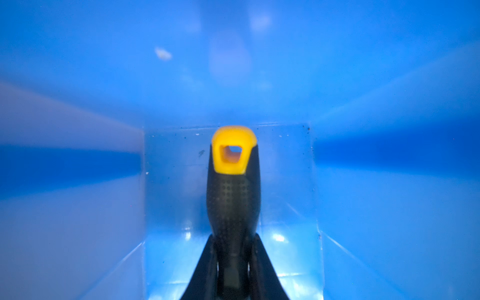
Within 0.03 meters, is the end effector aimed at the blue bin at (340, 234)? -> no
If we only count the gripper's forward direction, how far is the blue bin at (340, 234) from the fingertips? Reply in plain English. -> The fingertips would come level with the blue bin at (340, 234) after a forward move of 5 millimeters.
